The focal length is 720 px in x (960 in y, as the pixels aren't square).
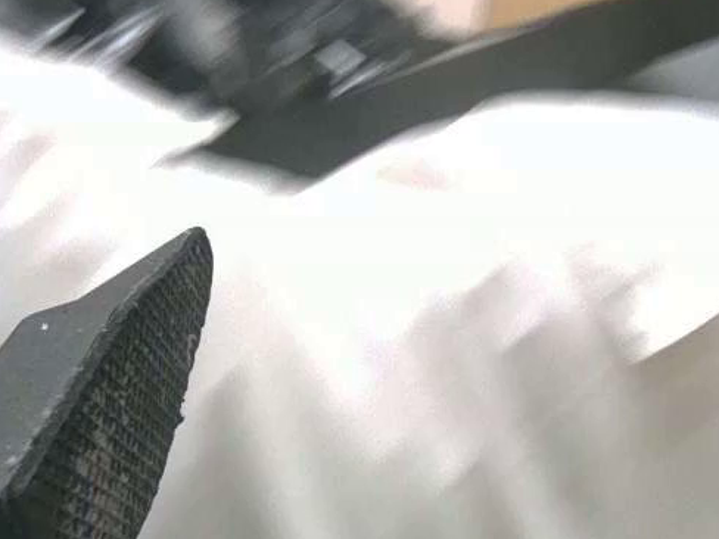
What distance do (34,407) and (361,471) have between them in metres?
0.197

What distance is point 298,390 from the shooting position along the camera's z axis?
281 millimetres

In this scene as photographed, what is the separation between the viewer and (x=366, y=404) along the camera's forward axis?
279 millimetres

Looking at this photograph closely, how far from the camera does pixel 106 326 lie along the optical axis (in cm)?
9.7

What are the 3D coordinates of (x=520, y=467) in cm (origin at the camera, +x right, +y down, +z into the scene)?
(6.2, 5.7, 27.0)

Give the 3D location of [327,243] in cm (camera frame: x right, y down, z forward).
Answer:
(-1.3, -0.8, 30.4)

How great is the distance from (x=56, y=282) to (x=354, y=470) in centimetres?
12.3

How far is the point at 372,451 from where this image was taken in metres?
0.276

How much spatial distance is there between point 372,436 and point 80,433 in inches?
7.60

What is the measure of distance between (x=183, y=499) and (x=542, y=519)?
13.3 cm

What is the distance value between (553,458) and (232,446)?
0.120 meters

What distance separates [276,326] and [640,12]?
22.9cm

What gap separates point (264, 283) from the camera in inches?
11.57

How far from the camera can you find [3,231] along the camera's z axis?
28.2 centimetres

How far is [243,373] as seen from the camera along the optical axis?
282 millimetres

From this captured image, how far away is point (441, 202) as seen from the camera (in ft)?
0.965

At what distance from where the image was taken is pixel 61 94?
1.199ft

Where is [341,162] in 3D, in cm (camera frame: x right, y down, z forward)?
(-0.8, -3.9, 34.9)
